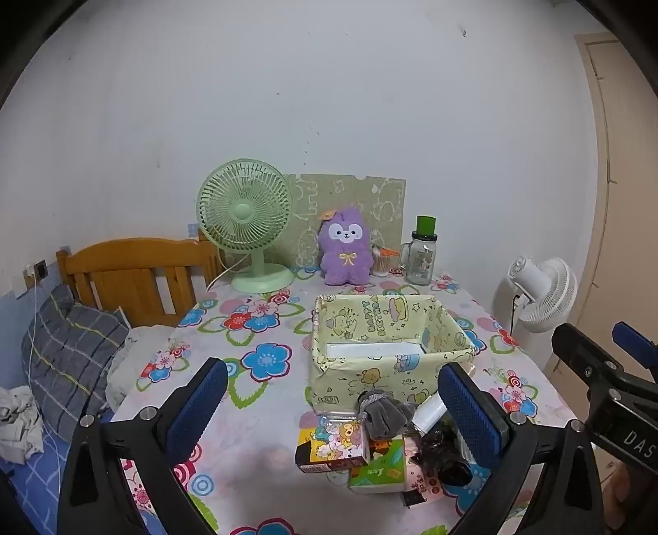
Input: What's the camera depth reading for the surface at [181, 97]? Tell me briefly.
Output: About 520 millimetres.
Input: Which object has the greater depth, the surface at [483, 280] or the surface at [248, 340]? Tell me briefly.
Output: Looks like the surface at [483, 280].
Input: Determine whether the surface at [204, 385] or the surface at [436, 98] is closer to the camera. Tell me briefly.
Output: Should be the surface at [204, 385].
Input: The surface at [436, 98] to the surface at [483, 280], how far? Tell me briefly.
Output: Estimated: 659 millimetres.
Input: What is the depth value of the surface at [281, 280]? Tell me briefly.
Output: 649 millimetres, roughly.
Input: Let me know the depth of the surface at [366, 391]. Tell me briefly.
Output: Depth: 258 millimetres.
